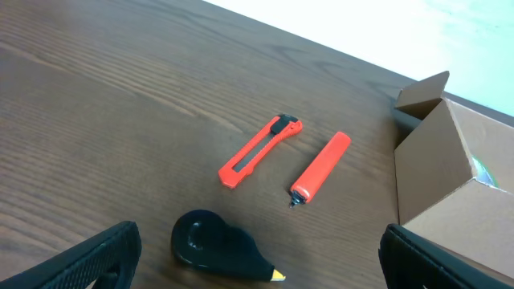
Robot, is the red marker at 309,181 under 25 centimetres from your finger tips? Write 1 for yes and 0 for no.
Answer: 1
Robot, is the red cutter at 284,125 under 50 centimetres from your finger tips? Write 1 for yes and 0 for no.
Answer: 1
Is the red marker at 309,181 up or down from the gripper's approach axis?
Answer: down
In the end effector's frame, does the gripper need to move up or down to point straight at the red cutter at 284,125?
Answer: down
